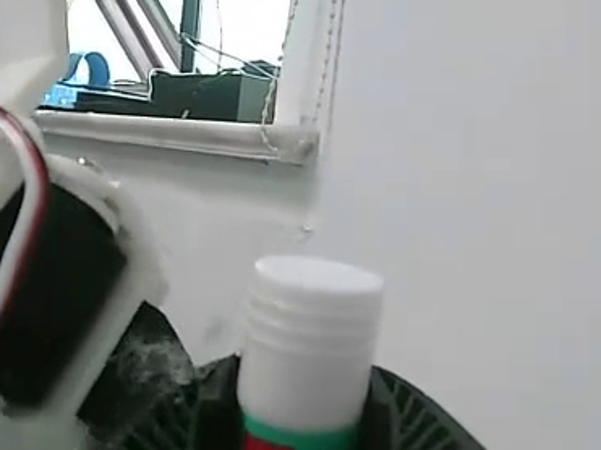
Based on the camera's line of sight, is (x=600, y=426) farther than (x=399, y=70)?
No

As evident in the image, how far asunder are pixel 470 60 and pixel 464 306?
0.575ft

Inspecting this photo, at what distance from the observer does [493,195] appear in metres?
0.49

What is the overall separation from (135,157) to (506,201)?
481 mm

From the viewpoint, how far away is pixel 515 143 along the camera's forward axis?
0.49 meters

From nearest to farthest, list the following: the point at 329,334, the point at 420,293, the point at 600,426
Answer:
the point at 329,334 → the point at 600,426 → the point at 420,293

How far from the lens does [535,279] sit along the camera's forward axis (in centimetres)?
46.7

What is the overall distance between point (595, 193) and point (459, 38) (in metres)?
0.16

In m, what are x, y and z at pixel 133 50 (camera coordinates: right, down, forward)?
(-0.286, -0.299, 1.283)

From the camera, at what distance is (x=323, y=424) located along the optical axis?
11.4 cm

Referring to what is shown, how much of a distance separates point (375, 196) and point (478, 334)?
0.462 feet

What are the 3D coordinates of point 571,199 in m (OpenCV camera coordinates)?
(0.171, -0.016, 0.454)

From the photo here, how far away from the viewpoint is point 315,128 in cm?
62.8

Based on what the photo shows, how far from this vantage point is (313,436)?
114 mm

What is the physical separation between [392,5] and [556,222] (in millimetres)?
224

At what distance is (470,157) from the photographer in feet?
1.68

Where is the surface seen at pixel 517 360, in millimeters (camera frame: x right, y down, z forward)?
(142, 89, 471)

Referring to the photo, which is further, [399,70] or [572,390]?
[399,70]

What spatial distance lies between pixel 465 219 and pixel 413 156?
69 mm

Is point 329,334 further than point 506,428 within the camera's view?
No

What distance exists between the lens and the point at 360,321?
0.11 meters

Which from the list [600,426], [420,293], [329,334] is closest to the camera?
[329,334]

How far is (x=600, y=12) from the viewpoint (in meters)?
0.45
